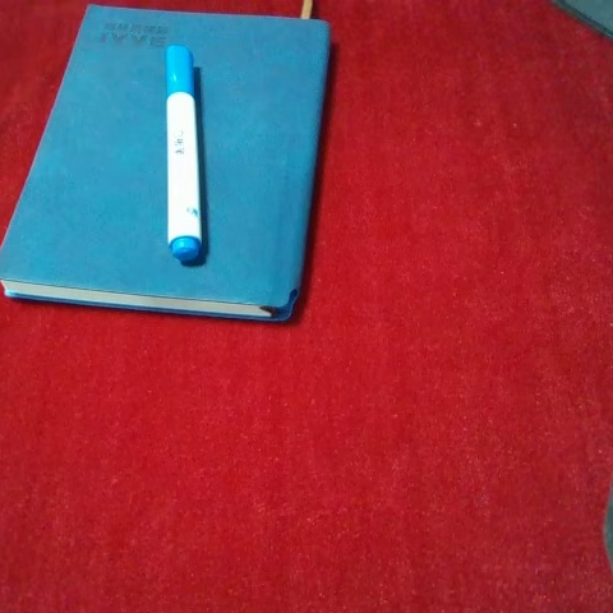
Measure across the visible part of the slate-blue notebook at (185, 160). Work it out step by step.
True size ≈ 15.0 cm
Edges: (39, 146), (314, 173)
Size in the image = √((314 - 39)² + (173 - 146)²) = 276 px
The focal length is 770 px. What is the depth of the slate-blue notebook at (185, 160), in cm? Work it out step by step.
Distance = focal length · true size / size in the image = 770 · 15.0 / 276 = 41.8 cm
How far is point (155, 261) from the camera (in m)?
0.384
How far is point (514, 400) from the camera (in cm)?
35.7
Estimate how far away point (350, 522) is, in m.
0.330
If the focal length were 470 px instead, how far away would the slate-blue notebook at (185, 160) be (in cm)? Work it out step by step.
Distance = focal length · true size / size in the image = 470 · 15.0 / 276 = 25.5 cm
